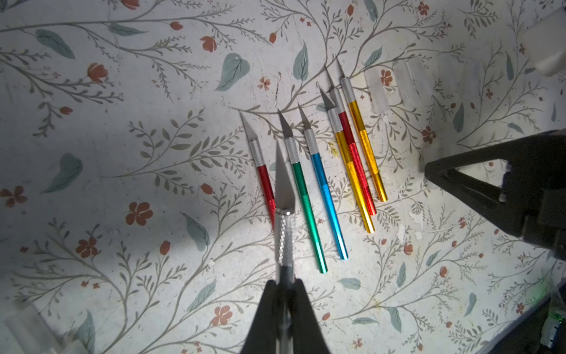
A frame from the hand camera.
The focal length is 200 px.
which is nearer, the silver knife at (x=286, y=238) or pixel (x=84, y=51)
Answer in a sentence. Of the silver knife at (x=286, y=238) and pixel (x=84, y=51), the camera is closer to the silver knife at (x=286, y=238).
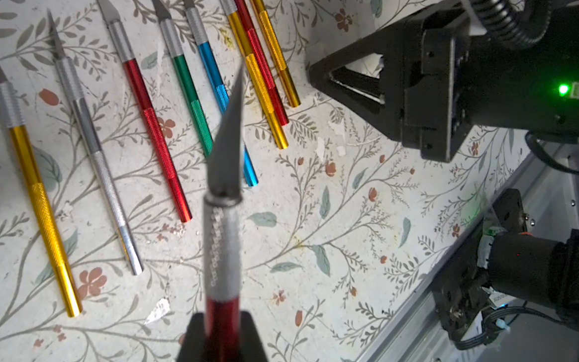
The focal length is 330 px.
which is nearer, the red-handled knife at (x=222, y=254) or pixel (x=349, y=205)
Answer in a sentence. Of the red-handled knife at (x=222, y=254) and pixel (x=349, y=205), the camera is closer to the red-handled knife at (x=222, y=254).
